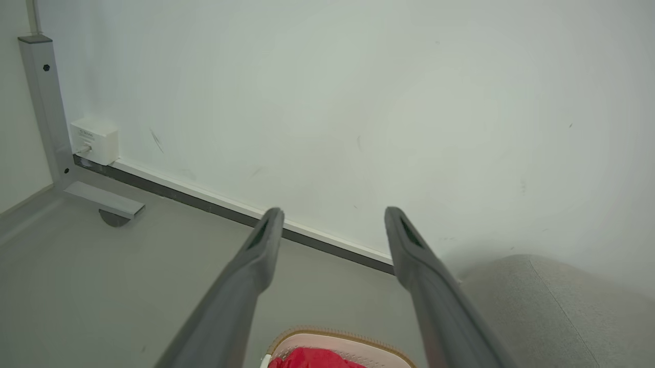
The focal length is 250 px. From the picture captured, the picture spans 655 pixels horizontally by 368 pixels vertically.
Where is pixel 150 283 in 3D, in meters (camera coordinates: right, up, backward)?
(-0.387, -0.194, -0.531)

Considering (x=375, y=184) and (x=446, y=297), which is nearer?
(x=446, y=297)

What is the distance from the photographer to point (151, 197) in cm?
70.3

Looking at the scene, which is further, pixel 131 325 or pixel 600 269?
pixel 600 269

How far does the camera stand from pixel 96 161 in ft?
2.05

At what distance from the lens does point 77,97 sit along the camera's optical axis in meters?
0.58

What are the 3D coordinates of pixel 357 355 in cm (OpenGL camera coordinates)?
(5.7, -30.7, -46.8)

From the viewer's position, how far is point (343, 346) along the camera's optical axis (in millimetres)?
460

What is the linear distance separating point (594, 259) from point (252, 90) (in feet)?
3.61

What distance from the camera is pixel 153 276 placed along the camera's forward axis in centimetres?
54.5

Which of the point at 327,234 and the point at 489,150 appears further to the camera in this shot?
the point at 327,234

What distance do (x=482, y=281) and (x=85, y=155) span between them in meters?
1.06

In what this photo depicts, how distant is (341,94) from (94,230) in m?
0.66

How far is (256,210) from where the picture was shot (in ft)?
2.38

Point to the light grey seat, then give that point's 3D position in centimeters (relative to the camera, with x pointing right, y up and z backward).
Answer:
(552, 306), at (44.1, -21.9, -46.9)

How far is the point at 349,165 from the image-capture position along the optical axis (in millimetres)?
627

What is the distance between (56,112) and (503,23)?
86.2 cm

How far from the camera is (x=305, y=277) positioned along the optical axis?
69.9cm
